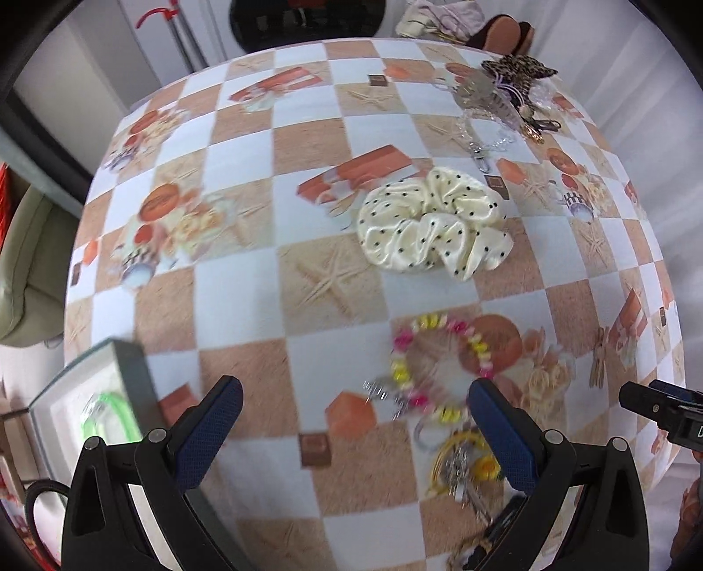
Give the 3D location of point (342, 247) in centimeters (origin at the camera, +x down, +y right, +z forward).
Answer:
(-3.6, -0.8, 18.3)

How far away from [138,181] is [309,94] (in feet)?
0.674

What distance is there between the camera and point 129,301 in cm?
17.1

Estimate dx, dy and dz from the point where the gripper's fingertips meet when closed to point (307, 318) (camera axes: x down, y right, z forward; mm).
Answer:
(-23, -30, 41)

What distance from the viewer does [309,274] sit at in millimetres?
179

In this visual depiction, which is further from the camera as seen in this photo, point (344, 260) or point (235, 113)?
point (235, 113)

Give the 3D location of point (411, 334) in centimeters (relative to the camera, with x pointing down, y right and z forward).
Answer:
(2.2, 3.6, 17.0)

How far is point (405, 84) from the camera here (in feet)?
0.754

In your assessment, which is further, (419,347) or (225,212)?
(225,212)

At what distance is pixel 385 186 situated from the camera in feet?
0.558

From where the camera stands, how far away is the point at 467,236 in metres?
0.139

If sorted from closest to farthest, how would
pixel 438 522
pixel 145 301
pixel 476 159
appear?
pixel 438 522 < pixel 145 301 < pixel 476 159

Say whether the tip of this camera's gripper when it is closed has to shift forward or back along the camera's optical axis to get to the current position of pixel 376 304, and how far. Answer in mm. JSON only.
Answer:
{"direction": "forward", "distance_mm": 44}

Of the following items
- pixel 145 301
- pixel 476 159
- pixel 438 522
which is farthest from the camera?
pixel 476 159

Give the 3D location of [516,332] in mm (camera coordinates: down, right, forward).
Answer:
(23, 118, 172)

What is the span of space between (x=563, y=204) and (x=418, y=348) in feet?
0.708

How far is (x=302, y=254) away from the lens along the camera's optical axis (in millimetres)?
182

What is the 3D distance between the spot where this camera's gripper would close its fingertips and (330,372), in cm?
3.8

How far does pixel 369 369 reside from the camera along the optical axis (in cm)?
16.5

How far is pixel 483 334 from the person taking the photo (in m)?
0.171

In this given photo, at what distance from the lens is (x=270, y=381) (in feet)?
0.532

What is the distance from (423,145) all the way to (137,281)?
0.277m

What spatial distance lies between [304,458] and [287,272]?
0.407ft

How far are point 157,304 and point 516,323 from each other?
0.273 m

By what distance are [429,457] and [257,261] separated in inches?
7.00

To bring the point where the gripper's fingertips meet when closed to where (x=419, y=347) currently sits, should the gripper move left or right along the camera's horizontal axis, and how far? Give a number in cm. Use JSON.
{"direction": "right", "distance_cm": 4.2}
